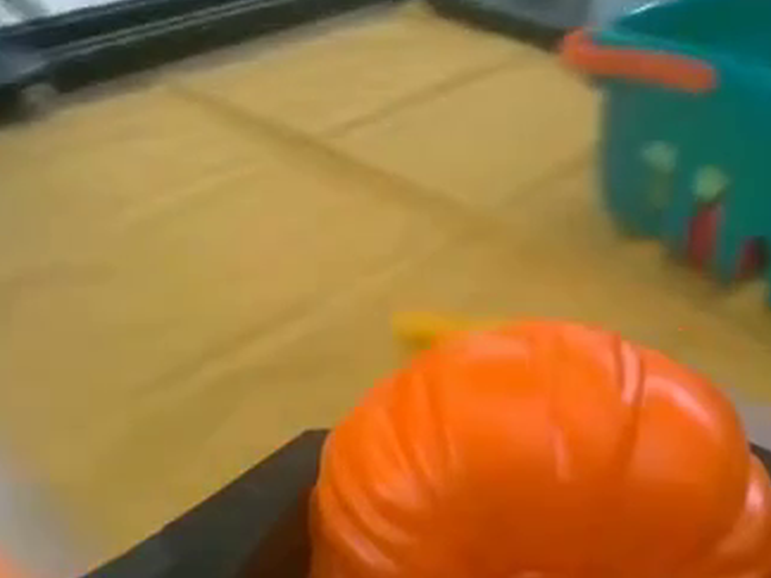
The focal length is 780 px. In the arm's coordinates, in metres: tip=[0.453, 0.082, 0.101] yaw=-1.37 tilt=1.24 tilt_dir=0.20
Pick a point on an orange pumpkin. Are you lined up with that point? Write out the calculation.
Orange pumpkin: at (538, 543)
Going straight down, the gripper lands at: (540, 466)
Offset right in the image ~ -0.003 m
Offset up in the image ~ -0.026 m
Image right, in the arm's axes = (cos(yaw), sin(yaw)) = (cos(-1.37), sin(-1.37)) = (0.199, -0.980)
Image up, in the arm's axes = (-sin(yaw), cos(yaw)) = (0.980, 0.199)
Move = offset right * image right + offset up * image up = -0.003 * (0.199, -0.980) + (-0.026) * (0.980, 0.199) = (-0.026, -0.002) m
Goal = tip + move = (0.453, 0.082) + (-0.026, -0.002) = (0.427, 0.080) m
Distance to move = sqrt((-0.026)**2 + (-0.002)**2) = 0.026 m
Lined up (within 0.02 m)? 0.026 >= 0.02, so no
